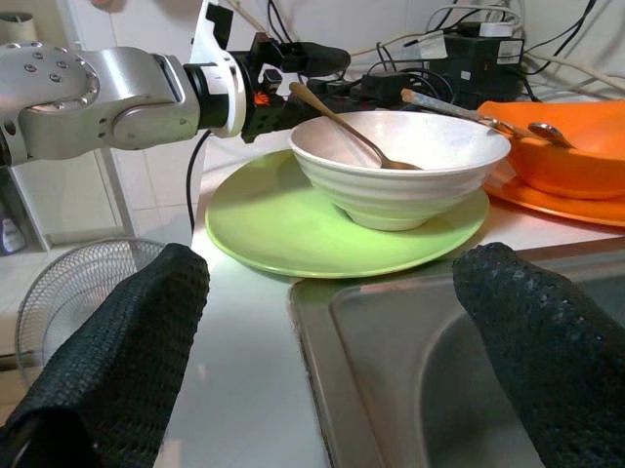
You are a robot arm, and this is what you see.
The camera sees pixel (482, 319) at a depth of 8.8 cm.
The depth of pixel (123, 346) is 6.3 cm.
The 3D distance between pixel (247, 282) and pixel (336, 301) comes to 6.4 cm.
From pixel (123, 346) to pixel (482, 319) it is 7.4 cm.
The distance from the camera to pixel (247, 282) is 25.9 cm.
